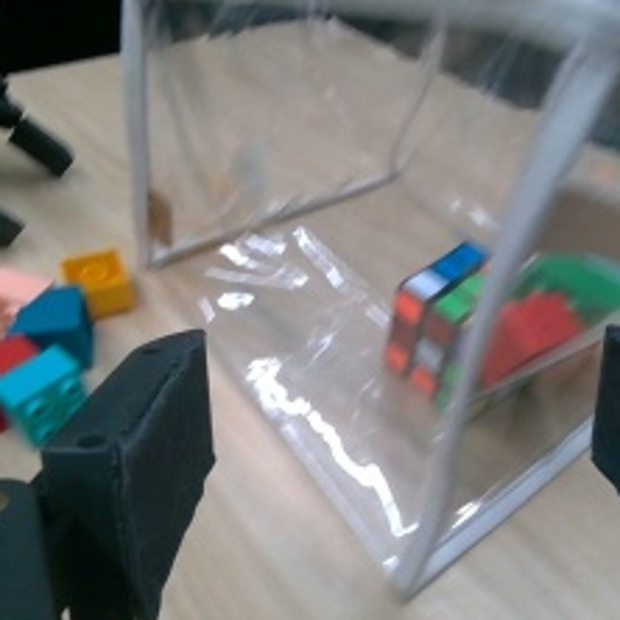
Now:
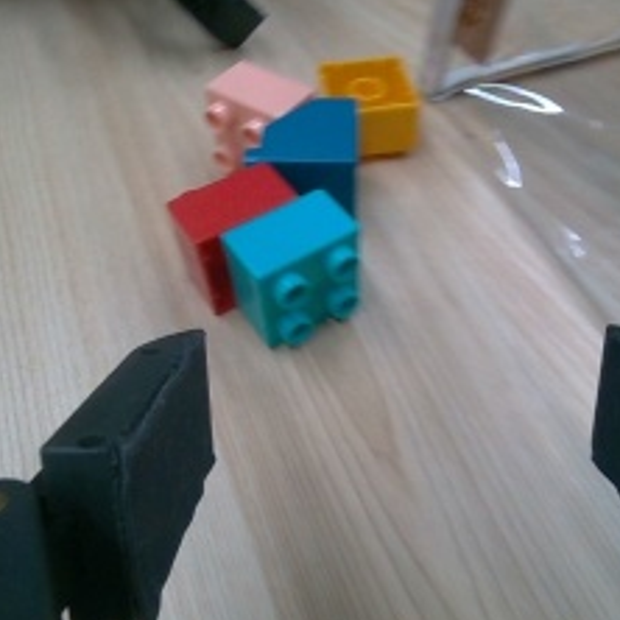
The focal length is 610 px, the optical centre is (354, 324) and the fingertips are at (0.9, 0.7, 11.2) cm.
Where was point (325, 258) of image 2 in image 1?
[58, 387]
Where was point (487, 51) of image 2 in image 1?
[170, 240]
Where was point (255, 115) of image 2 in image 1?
[12, 303]
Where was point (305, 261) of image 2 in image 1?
[45, 390]
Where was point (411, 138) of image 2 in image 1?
[133, 298]
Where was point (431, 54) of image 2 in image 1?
[140, 241]
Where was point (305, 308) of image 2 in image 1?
[50, 420]
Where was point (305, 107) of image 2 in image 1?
[45, 295]
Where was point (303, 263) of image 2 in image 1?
[43, 392]
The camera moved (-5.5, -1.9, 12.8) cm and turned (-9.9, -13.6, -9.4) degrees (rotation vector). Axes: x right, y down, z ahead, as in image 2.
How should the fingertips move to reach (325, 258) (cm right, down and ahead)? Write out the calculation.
Match in image 1: (58, 387)
Lens distortion: small
Corrected for the turn = (58, 387) rotated by (9.9, 13.6, 9.4) degrees = (223, 246)
Parallax in x = 223 - 325 = -102 px
Pixels from centre = 223 - 354 = -131 px
Depth = (focal length * move right - pixels from centre * move ahead) / parallax = (610 * (-5.5) - (-131) * 12.8) / (-102) = (-3355 - (-1676.8)) / (-102) = -1678.2 / (-102) = 16.5 cm
Right of the camera = (x - centre x) * depth / focal length = (325 - 354) * 16.5 / 610 = -0.8 cm
Down from the camera = (y - centre y) * depth / focal length = (258 - 324) * 16.5 / 610 = -1.8 cm
Offset = (right, down, depth) - fingertips = (-0.8, -1.8, 16.5) - (0.9, 0.7, 11.2) = (-1.7, -2.5, 5.3) cm
If I closed now, would that point be between the fingertips? no
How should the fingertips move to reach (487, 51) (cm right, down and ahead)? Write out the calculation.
Match in image 1: (170, 240)
Lens distortion: small
Corrected for the turn = (170, 240) rotated by (9.9, 13.6, 9.4) degrees = (340, 117)
Parallax in x = 340 - 487 = -147 px
Pixels from centre = 340 - 354 = -14 px
Depth = (focal length * move right - pixels from centre * move ahead) / parallax = (610 * (-5.5) - (-14) * 12.8) / (-147) = (-3355 - (-179.2)) / (-147) = -3175.8 / (-147) = 21.6 cm
Right of the camera = (x - centre x) * depth / focal length = (487 - 354) * 21.6 / 610 = 4.7 cm
Down from the camera = (y - centre y) * depth / focal length = (51 - 324) * 21.6 / 610 = -9.7 cm
Offset = (right, down, depth) - fingertips = (4.7, -9.7, 21.6) - (0.9, 0.7, 11.2) = (3.8, -10.4, 10.4) cm
If I closed now, would that point be between the fingertips? no
